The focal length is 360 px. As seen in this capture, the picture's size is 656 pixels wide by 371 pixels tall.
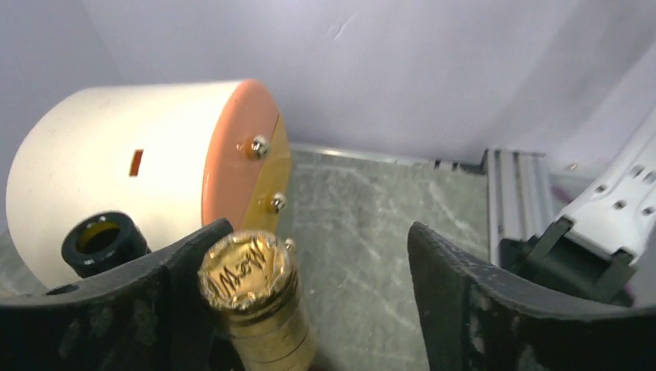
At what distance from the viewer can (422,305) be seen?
5.08 inches

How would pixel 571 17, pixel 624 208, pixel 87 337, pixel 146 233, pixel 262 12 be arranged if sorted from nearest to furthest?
pixel 87 337
pixel 146 233
pixel 624 208
pixel 571 17
pixel 262 12

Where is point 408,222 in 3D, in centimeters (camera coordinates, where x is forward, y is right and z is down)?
(51.0, 11.5, 5.3)

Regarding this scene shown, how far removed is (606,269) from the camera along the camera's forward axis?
279 millimetres

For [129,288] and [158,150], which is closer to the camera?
[129,288]

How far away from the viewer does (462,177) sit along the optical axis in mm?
564

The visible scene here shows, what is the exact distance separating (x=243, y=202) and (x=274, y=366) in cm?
20.3

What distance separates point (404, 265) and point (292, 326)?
1.229ft

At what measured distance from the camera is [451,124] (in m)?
0.585

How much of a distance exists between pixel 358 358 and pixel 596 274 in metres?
0.241

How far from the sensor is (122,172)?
0.871 feet

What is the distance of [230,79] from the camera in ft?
2.104

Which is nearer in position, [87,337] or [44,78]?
[87,337]

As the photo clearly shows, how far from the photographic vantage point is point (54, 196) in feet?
0.887

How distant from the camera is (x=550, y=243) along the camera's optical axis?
298mm

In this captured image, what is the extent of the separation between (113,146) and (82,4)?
51.2 cm

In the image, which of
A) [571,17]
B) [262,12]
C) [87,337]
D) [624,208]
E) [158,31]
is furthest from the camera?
[158,31]

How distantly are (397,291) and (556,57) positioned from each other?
0.377 metres

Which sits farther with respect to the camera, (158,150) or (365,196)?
(365,196)

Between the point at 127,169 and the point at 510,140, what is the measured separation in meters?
0.550

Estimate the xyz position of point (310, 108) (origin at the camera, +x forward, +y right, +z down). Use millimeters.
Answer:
(639, -31, -138)

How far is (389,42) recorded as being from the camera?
1.696ft

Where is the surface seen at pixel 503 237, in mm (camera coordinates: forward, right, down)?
(478, 239, 70)
